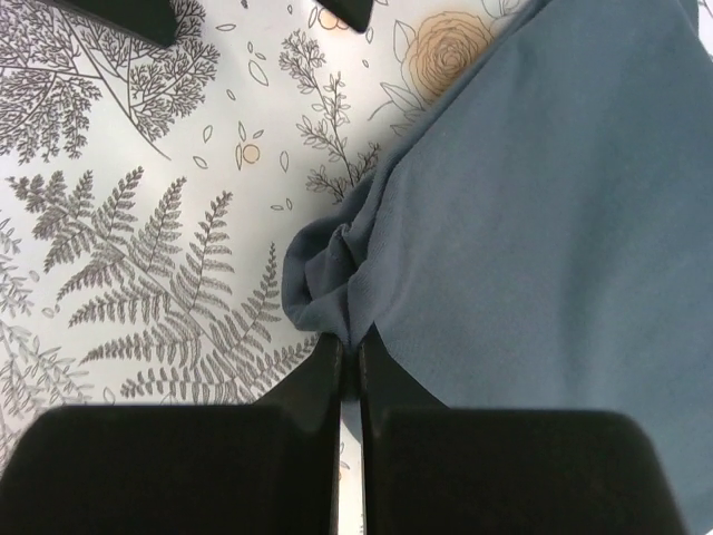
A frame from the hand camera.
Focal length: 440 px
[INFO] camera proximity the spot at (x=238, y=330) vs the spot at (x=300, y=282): spot at (x=300, y=282)
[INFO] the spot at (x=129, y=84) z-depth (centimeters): 17.4
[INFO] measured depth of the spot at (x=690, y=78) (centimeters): 17.5
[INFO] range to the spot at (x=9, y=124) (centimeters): 17.4
